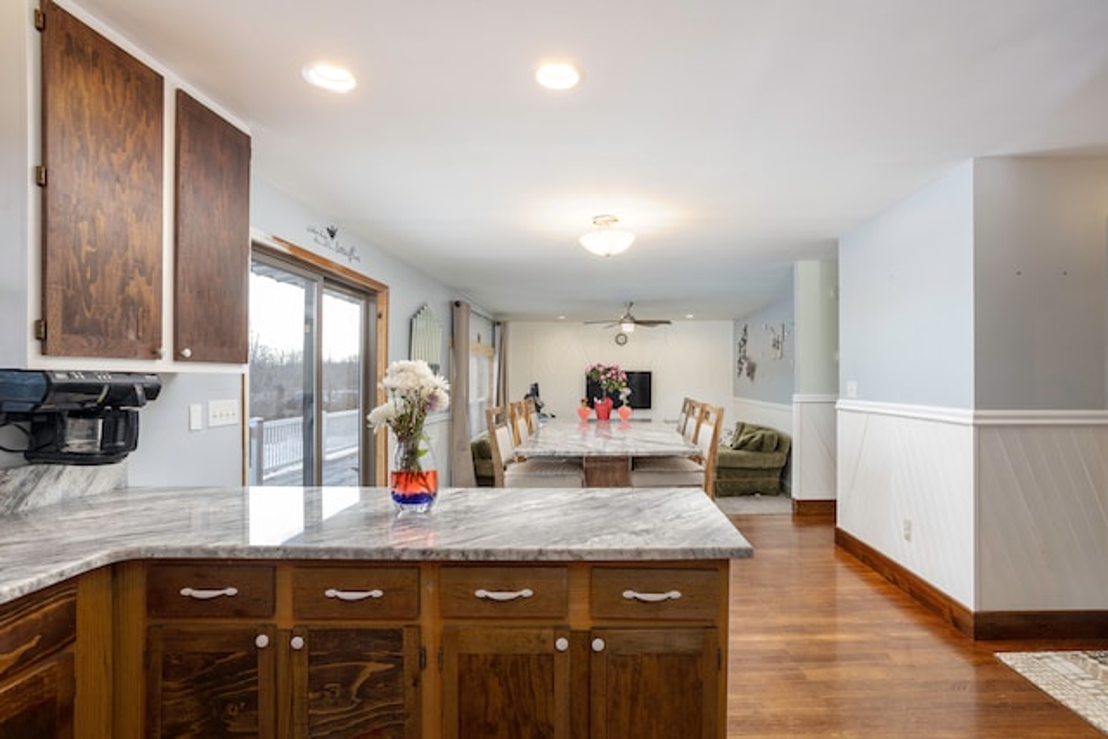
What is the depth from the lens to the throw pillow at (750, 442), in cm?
666.8
